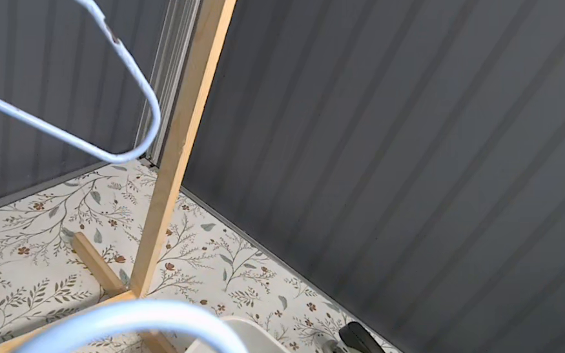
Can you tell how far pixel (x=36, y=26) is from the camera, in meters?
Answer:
Depth: 0.535 m.
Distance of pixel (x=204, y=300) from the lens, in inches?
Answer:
The depth is 23.5 in.
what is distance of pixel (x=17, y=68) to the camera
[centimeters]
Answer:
It's about 53.6 cm away.
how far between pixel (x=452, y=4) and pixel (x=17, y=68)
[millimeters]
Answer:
I'd say 557 mm.
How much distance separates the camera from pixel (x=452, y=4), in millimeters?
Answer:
Its depth is about 618 mm.
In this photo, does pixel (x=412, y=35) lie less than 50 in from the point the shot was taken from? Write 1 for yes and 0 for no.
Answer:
1
